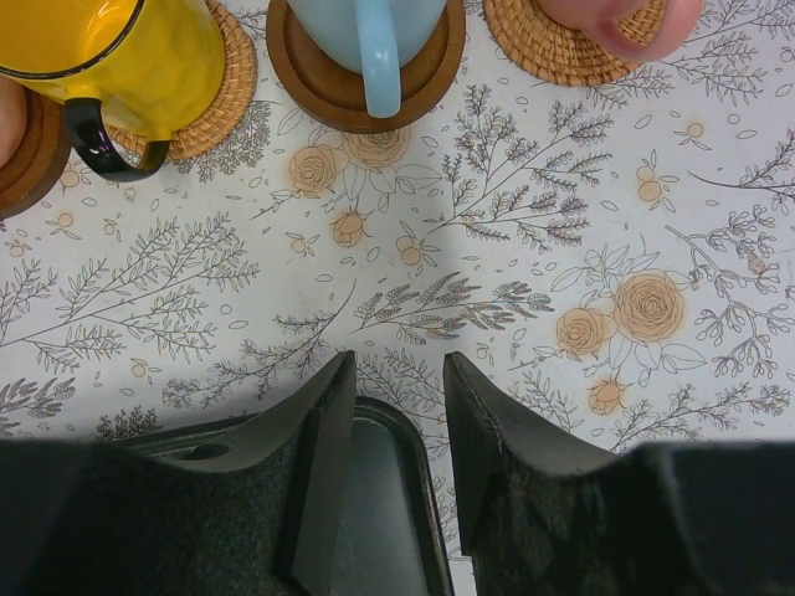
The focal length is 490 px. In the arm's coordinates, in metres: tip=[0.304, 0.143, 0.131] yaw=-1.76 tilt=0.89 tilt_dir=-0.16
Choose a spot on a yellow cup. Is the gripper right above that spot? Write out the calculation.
Yellow cup: pixel (124, 56)
Spot straight below the gripper: (410, 339)
Error right in the image: about -0.110 m
Error up in the image: about 0.116 m
Image right, in the arm's axes = (cos(yaw), sin(yaw)) = (cos(-1.76), sin(-1.76)) = (-0.188, -0.982)
Image up, in the arm's axes = (-sin(yaw), cos(yaw)) = (0.982, -0.188)
Move = error right * image right + error up * image up = -0.110 * (-0.188, -0.982) + 0.116 * (0.982, -0.188) = (0.135, 0.086) m
New position = tip + move = (0.304, 0.143) + (0.135, 0.086) = (0.439, 0.229) m
Distance to move = sqrt(0.135^2 + 0.086^2) = 0.160 m
Lined up (within 0.02 m)? 0.160 >= 0.02, so no
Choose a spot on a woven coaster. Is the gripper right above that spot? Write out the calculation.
Woven coaster: pixel (547, 37)
Spot straight below the gripper: (410, 339)
Error right in the image: about 0.075 m
Error up in the image: about 0.166 m
Image right, in the arm's axes = (cos(yaw), sin(yaw)) = (cos(-1.76), sin(-1.76)) = (-0.188, -0.982)
Image up, in the arm's axes = (-sin(yaw), cos(yaw)) = (0.982, -0.188)
Move = error right * image right + error up * image up = 0.075 * (-0.188, -0.982) + 0.166 * (0.982, -0.188) = (0.149, -0.105) m
New position = tip + move = (0.304, 0.143) + (0.149, -0.105) = (0.453, 0.038) m
Distance to move = sqrt(0.149^2 + (-0.105)^2) = 0.182 m
Lined up (within 0.02 m)? 0.182 >= 0.02, so no
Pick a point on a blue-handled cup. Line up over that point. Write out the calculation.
Blue-handled cup: pixel (368, 27)
Spot straight below the gripper: (410, 339)
Error right in the image: about -0.012 m
Error up in the image: about 0.116 m
Image right, in the arm's axes = (cos(yaw), sin(yaw)) = (cos(-1.76), sin(-1.76)) = (-0.188, -0.982)
Image up, in the arm's axes = (-sin(yaw), cos(yaw)) = (0.982, -0.188)
Move = error right * image right + error up * image up = -0.012 * (-0.188, -0.982) + 0.116 * (0.982, -0.188) = (0.116, -0.010) m
New position = tip + move = (0.304, 0.143) + (0.116, -0.010) = (0.420, 0.133) m
Distance to move = sqrt(0.116^2 + (-0.010)^2) = 0.116 m
Lined up already (within 0.02 m)? 0.116 >= 0.02, so no
